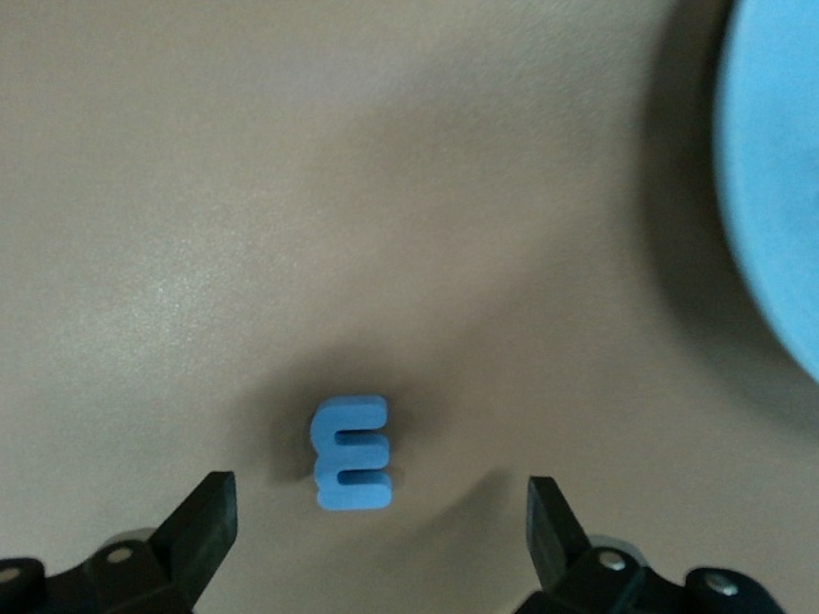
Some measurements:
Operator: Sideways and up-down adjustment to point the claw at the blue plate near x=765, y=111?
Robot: right: 107 mm / up: 120 mm
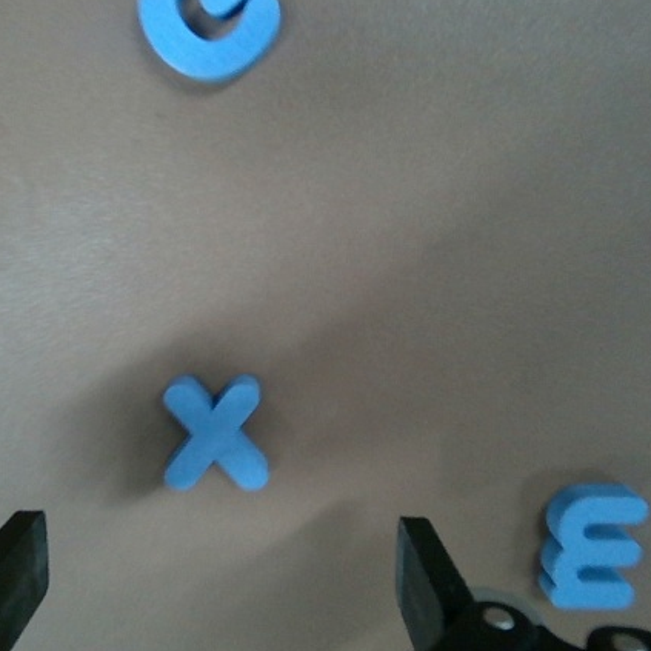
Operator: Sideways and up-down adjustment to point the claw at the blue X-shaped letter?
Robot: left: 3 mm / up: 34 mm
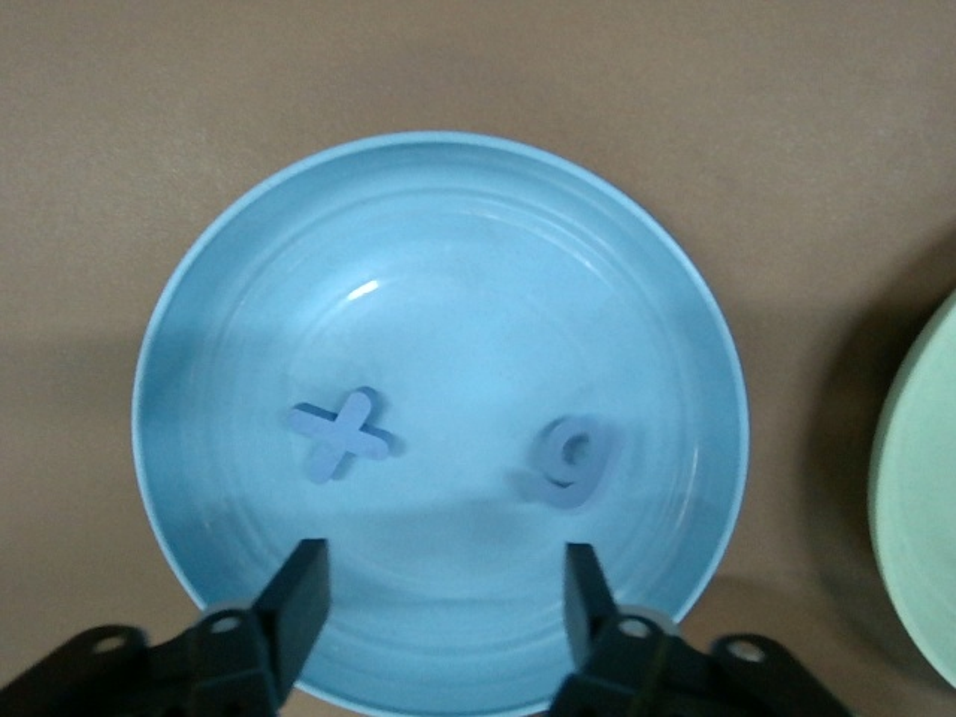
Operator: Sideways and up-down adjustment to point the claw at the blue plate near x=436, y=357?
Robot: left: 6 mm / up: 61 mm
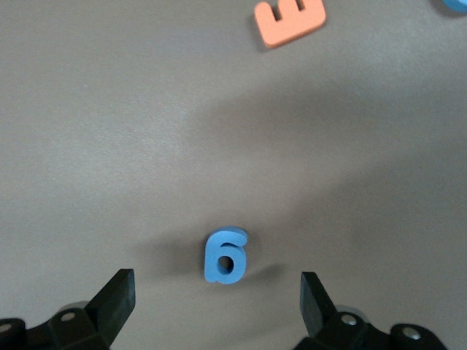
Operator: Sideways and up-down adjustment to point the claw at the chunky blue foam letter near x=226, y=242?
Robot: right: 5 mm / up: 26 mm
